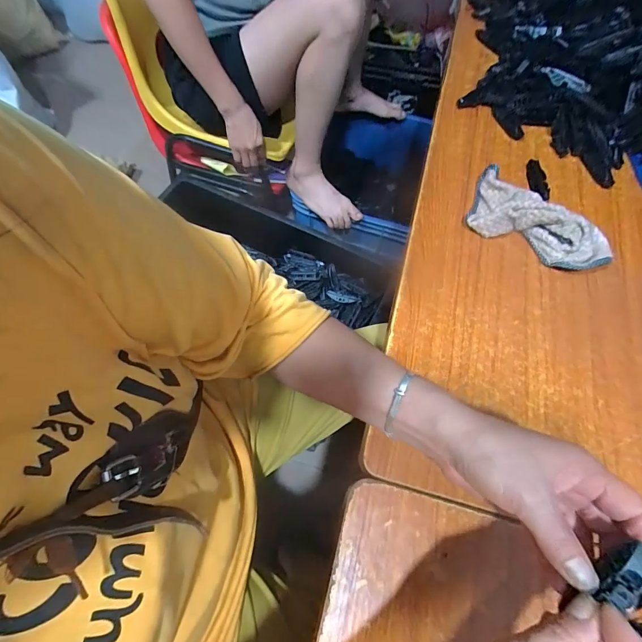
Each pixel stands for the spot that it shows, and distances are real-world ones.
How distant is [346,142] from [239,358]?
100.1 centimetres

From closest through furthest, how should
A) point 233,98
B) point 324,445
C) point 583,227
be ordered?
point 583,227
point 233,98
point 324,445

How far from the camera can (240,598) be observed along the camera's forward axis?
36.8cm

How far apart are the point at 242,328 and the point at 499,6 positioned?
849 mm

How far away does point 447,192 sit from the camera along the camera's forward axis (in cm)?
50.6

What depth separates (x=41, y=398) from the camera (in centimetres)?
17.6

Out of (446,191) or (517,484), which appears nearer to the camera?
(517,484)

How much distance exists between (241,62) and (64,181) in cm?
69.8

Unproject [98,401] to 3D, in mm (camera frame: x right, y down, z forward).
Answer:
(-129, 47, 207)

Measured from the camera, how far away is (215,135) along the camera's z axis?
2.625 ft

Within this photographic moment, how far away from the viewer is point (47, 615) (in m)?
0.18

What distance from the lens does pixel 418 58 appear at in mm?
1120

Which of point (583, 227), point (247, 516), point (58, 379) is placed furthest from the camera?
point (583, 227)

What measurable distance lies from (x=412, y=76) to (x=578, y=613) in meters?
1.35

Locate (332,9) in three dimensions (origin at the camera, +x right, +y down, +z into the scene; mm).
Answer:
(18, -495, 565)

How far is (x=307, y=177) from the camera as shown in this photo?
824 millimetres

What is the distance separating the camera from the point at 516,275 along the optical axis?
0.45m

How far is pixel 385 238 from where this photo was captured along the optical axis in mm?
904

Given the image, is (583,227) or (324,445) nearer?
(583,227)

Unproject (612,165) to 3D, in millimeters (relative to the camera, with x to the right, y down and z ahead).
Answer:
(445, -238, 543)

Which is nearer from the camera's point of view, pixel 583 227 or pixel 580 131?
pixel 583 227

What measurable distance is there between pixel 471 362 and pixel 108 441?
1.146 feet

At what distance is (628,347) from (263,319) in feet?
1.40
